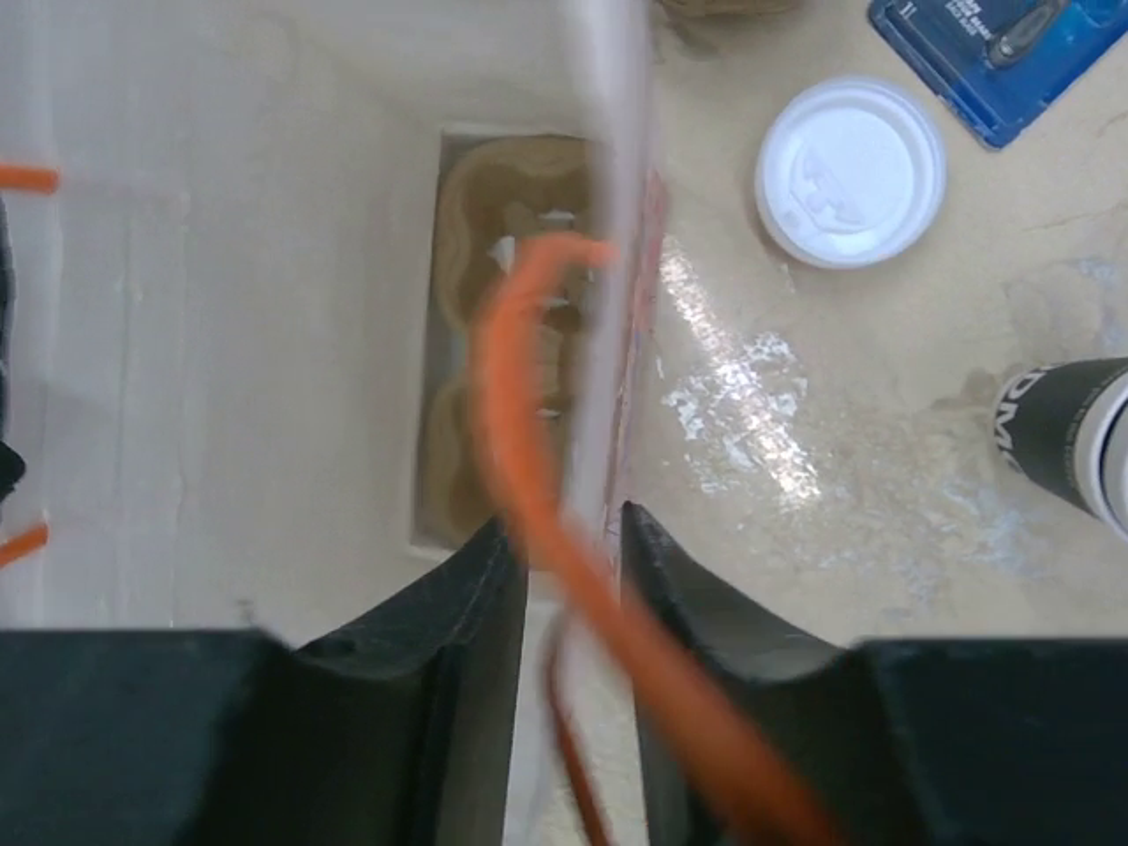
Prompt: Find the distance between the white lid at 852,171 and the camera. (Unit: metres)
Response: 0.353

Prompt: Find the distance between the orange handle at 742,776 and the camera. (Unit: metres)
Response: 0.054

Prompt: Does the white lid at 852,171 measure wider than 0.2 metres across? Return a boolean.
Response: False

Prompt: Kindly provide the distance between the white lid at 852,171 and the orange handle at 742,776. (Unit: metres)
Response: 0.363

